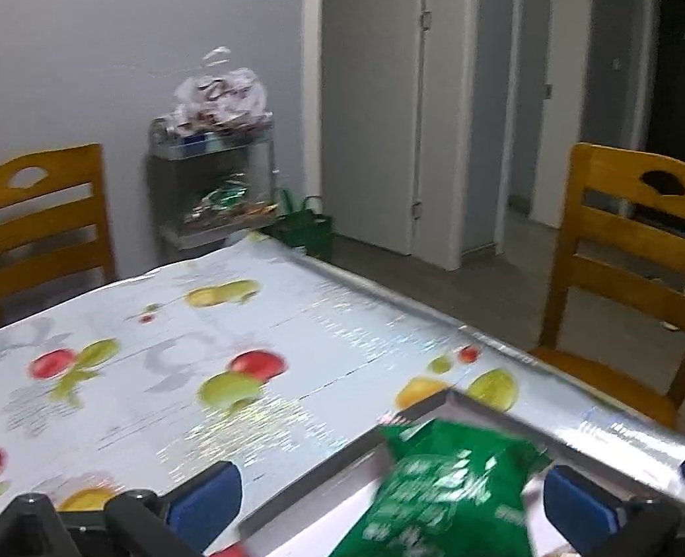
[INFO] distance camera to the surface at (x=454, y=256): 8.2 feet
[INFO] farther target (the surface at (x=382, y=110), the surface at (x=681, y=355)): the surface at (x=382, y=110)
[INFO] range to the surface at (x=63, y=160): 3.6 feet
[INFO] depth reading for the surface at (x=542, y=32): 9.2 feet
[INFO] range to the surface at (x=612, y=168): 3.0 feet
